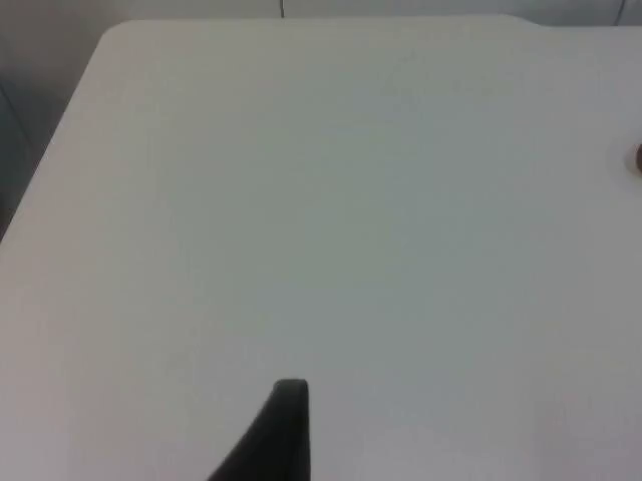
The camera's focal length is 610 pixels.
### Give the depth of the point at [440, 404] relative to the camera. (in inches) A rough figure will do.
That's 17 inches.

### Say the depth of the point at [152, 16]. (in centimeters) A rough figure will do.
The depth is 75 centimeters.

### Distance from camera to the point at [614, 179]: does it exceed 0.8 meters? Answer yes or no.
No.

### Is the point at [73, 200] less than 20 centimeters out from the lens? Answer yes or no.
No.

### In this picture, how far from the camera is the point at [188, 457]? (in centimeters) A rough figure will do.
It's 40 centimeters away.

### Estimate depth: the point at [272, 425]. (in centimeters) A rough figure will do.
Looks like 10 centimeters.

